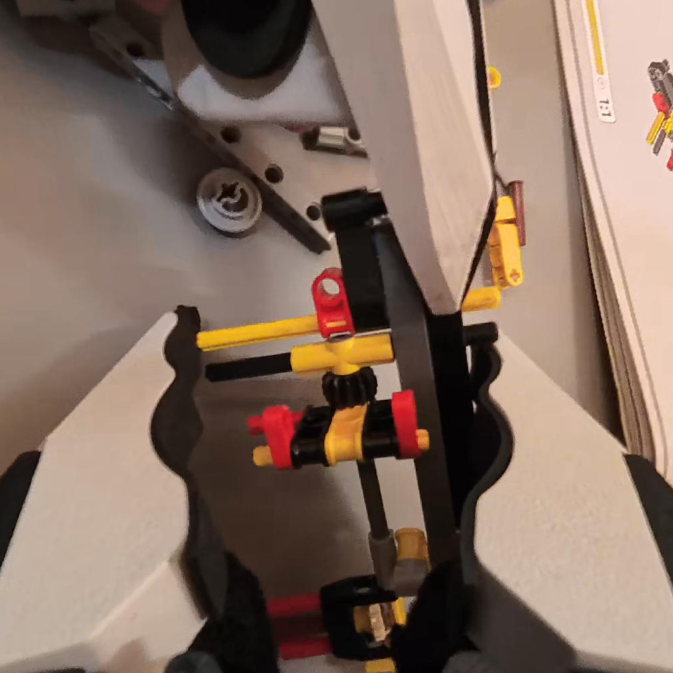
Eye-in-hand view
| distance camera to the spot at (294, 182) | 0.167 m |
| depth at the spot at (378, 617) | 0.131 m |
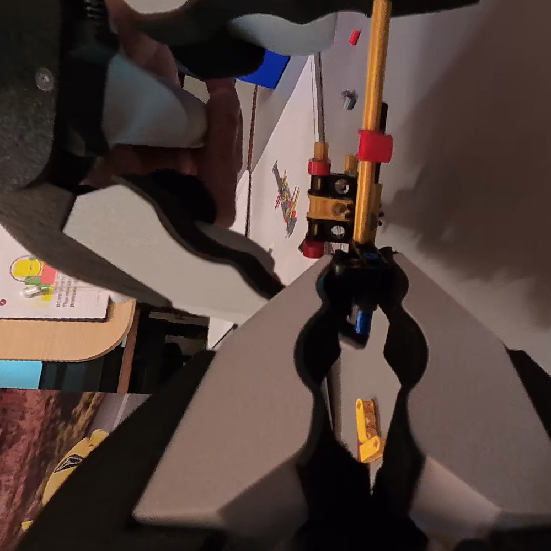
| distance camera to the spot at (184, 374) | 0.094 m |
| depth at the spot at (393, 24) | 0.297 m |
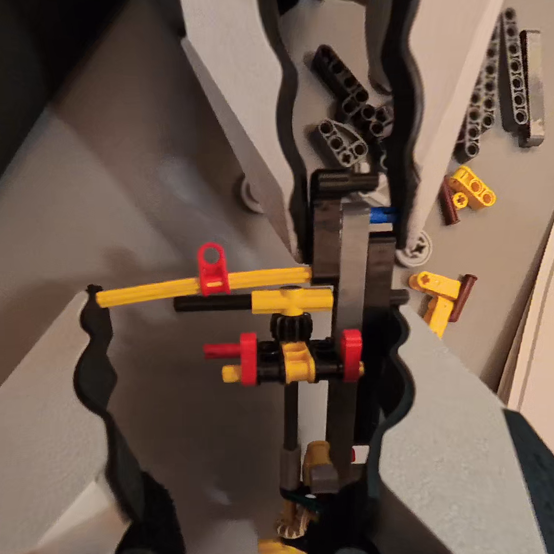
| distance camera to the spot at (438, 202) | 0.212 m |
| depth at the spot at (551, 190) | 0.227 m |
